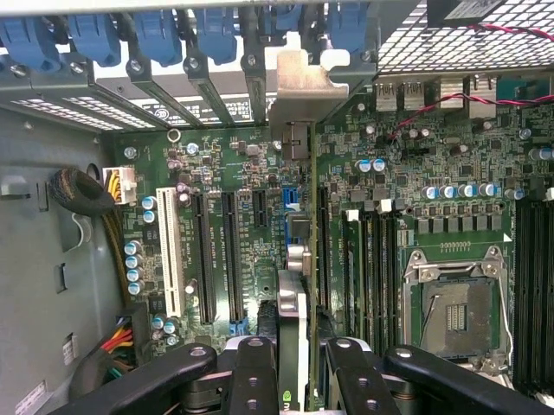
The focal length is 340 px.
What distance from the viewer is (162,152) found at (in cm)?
22.9

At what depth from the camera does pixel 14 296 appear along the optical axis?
14.4 cm

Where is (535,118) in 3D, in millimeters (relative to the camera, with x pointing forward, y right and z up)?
(234, 180, 65)

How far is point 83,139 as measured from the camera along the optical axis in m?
0.20

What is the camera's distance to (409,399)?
9.3 centimetres

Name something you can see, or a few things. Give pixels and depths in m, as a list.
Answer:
- gpu (294, 321): 0.130 m
- green motherboard (217, 155): 0.231 m
- processor socket (454, 303): 0.242 m

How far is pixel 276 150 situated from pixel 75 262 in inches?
5.47

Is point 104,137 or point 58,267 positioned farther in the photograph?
point 104,137

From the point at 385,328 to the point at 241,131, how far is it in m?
0.17

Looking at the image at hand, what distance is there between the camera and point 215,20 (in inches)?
4.12

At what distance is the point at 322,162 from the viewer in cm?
23.3

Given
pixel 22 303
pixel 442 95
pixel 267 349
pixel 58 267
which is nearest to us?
pixel 267 349

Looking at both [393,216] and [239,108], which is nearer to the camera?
[239,108]

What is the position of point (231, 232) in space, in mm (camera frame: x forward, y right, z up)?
(233, -31, -14)

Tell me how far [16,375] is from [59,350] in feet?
0.10

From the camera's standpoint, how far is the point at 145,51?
0.355 feet

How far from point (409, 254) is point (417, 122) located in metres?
0.09

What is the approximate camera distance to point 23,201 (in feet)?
0.50
